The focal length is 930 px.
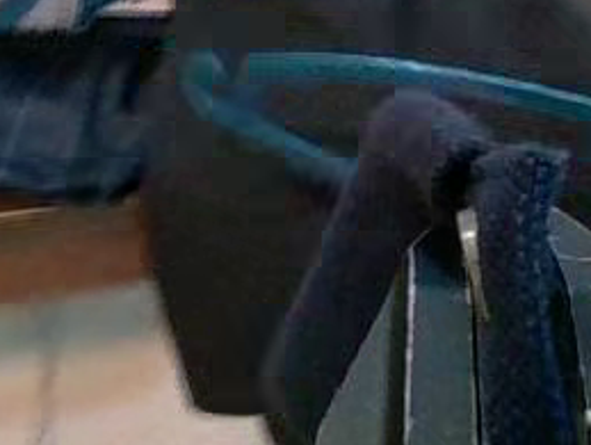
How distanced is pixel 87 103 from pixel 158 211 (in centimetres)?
8.3

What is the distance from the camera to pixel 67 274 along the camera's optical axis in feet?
1.443

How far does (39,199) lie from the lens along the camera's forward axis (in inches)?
16.92

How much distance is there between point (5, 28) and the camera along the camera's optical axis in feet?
1.554

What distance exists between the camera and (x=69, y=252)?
433mm

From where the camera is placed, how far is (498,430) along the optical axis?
0.073 meters

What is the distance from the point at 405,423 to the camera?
7.2cm

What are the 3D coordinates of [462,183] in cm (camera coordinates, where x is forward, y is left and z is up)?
(9.7, -1.7, 0.4)

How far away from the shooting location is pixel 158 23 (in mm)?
472

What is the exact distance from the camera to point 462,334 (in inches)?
3.09

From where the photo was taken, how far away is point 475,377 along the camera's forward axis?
2.98 inches

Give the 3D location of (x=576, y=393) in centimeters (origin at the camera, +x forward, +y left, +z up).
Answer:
(7.4, -2.2, -1.4)

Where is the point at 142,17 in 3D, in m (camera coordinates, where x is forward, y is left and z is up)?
(0.472, 0.075, 0.103)
